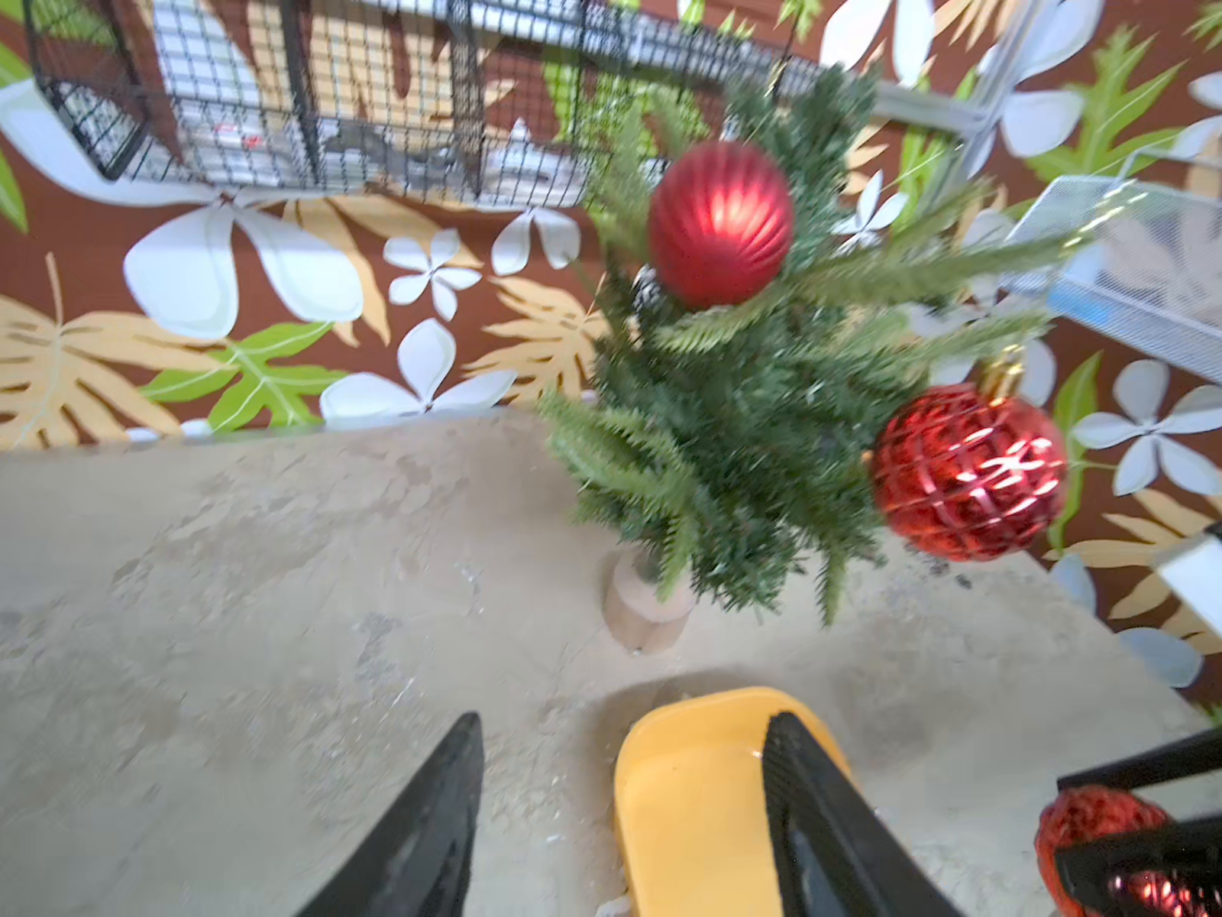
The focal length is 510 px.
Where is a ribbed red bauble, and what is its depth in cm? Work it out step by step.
Pixel: (719, 225)
Edge pixels: (648, 224), (793, 224)
Apparent span = 793 - 648 = 145 px
True span: about 5.4 cm
Distance = focal length * true span / apparent span = 510 * 5.4 / 145 = 19.0 cm
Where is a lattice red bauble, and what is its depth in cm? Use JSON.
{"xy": [968, 474], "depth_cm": 15.6}
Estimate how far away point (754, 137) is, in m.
0.23
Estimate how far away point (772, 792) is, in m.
0.09
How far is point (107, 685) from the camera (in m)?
0.36
